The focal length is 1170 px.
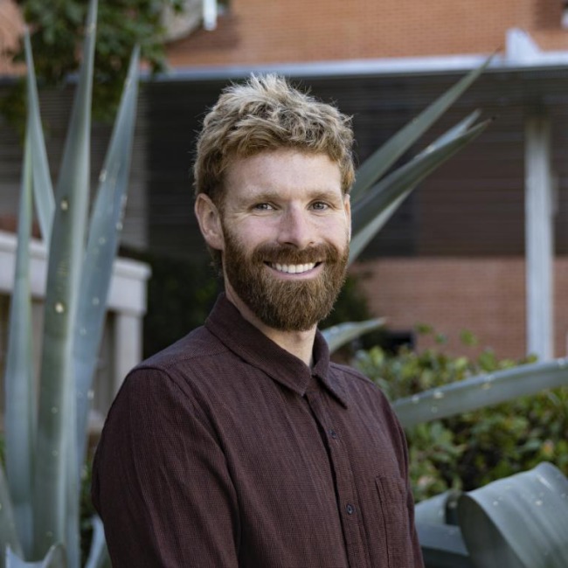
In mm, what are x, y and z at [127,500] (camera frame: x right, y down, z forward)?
(-195, 269, 1455)

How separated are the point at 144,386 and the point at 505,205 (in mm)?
12138

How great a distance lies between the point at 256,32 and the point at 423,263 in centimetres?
421

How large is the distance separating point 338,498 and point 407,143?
137 centimetres

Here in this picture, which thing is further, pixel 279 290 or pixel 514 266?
pixel 514 266

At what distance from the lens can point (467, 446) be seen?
4.18m

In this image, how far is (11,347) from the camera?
2.77 metres

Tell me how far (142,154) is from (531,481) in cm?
968

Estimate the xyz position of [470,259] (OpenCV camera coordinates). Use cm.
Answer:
(274, -37, 1723)

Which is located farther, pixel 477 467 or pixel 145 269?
pixel 145 269

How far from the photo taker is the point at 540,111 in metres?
10.3

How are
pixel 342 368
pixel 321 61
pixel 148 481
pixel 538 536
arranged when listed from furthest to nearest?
pixel 321 61 → pixel 538 536 → pixel 342 368 → pixel 148 481

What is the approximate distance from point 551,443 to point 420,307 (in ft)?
43.8

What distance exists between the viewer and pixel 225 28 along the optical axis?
680 inches

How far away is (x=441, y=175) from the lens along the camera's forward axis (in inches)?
465

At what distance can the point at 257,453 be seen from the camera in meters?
1.49

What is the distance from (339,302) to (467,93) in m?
7.68

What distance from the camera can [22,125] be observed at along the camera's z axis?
775 centimetres

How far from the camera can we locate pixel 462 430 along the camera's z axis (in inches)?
167

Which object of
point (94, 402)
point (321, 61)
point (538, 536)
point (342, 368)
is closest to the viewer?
point (342, 368)

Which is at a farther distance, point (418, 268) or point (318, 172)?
point (418, 268)

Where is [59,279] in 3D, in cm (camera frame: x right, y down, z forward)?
(-48, -1, 252)

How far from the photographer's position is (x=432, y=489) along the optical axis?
395cm
